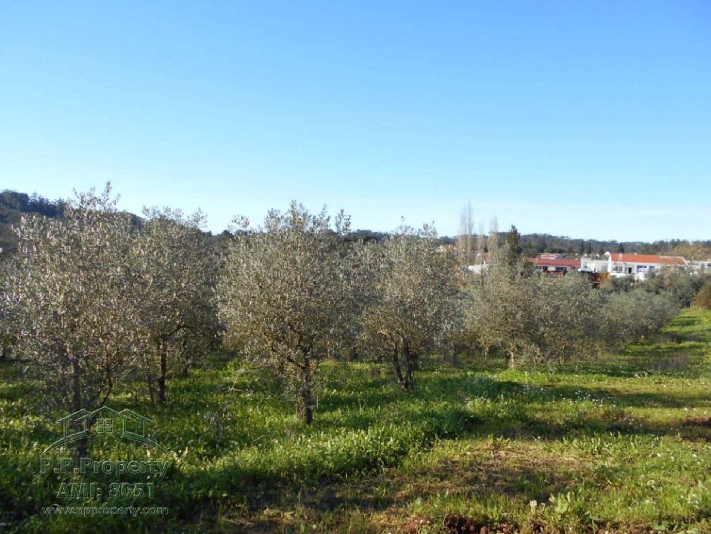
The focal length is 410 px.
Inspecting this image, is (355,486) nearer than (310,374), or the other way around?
(355,486)

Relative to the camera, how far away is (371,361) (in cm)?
1731

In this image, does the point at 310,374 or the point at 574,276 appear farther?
the point at 574,276

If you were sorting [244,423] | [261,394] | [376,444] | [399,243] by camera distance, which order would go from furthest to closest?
[399,243] > [261,394] > [244,423] > [376,444]

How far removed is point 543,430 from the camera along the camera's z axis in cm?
838

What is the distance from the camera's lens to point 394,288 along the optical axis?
1171cm

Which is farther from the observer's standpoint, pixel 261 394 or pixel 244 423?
pixel 261 394

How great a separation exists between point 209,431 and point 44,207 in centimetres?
5436

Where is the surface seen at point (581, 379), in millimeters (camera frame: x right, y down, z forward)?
(7760, 3864, 14109)

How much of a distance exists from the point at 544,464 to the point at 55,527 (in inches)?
263

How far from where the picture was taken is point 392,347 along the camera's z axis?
12.4 meters

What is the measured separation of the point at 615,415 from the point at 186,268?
11.3m

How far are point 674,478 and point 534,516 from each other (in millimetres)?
2488

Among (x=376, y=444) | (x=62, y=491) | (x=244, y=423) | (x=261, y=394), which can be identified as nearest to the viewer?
(x=62, y=491)

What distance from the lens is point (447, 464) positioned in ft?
21.7

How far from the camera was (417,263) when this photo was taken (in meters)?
12.5

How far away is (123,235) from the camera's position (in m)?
8.72

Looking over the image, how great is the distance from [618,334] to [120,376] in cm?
3223

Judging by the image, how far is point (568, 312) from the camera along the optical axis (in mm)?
19828

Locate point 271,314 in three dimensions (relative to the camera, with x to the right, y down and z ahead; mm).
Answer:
(-1669, 939, 8141)

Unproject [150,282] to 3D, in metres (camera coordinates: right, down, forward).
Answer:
(-3.50, 0.27, 7.01)

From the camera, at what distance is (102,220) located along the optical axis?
659cm

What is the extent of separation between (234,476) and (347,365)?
751cm
